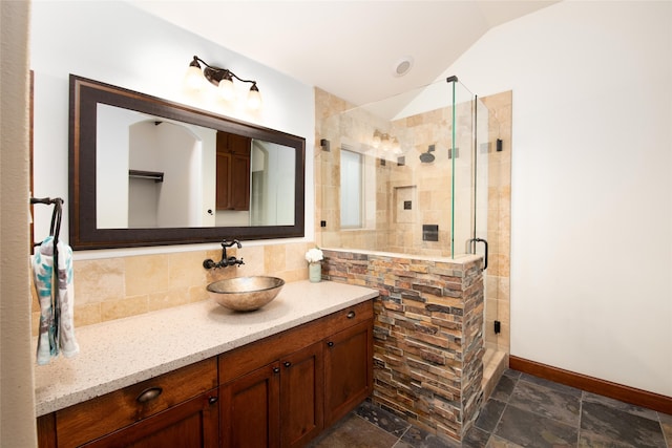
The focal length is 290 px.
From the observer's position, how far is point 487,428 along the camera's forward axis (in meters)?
1.83

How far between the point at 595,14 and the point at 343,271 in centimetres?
268

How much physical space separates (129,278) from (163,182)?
541 mm

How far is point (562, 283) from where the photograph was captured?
233cm

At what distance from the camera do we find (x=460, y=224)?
202 cm

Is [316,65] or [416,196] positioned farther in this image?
[416,196]

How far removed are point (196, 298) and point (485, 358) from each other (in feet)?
7.47

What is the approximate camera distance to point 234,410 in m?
1.28

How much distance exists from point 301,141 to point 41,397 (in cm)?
201

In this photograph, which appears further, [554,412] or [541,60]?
[541,60]

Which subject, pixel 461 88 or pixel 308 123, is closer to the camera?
pixel 461 88

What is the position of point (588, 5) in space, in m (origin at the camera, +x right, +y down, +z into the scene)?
(1.89, -1.63, 2.17)

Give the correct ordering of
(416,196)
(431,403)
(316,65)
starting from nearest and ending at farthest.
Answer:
1. (431,403)
2. (316,65)
3. (416,196)

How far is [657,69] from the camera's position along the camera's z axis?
195 centimetres

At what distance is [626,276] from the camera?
207cm

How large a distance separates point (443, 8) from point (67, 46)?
7.46 ft

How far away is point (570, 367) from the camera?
2.30 metres

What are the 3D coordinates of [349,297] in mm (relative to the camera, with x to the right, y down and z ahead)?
(85, 477, 1885)

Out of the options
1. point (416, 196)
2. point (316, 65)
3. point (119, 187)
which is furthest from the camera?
point (416, 196)

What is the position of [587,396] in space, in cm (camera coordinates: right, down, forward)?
(187, 128, 215)

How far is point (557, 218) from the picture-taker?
233cm

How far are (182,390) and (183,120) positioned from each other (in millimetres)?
1409

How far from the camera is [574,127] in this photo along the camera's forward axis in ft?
7.36
